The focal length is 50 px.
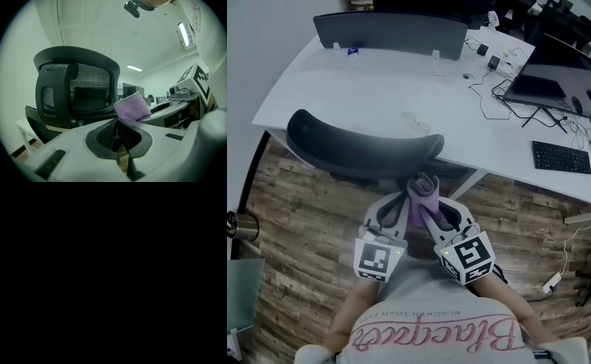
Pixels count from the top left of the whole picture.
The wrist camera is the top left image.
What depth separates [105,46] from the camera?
2.226 metres

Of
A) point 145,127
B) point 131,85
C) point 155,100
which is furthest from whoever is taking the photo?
point 155,100

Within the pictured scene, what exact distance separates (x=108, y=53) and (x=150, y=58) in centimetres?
263.2

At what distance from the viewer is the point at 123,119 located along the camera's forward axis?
0.102 meters

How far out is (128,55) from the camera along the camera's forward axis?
9.055 feet

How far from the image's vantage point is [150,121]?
75 mm

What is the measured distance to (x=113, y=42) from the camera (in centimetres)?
205.6

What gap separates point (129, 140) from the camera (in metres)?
0.063

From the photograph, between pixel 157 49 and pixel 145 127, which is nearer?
pixel 145 127

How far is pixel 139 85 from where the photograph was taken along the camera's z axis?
433.2 centimetres

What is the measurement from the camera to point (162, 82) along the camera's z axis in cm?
271.4

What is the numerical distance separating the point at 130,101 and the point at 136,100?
12 mm

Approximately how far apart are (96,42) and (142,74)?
12.898ft

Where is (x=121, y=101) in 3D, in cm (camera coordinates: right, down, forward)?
(1.6, 2.1, 10.3)

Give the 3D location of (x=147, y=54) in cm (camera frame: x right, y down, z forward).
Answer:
(196.9, -210.8, 251.6)

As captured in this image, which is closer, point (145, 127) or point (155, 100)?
point (145, 127)

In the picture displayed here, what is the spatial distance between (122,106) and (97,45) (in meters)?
3.110
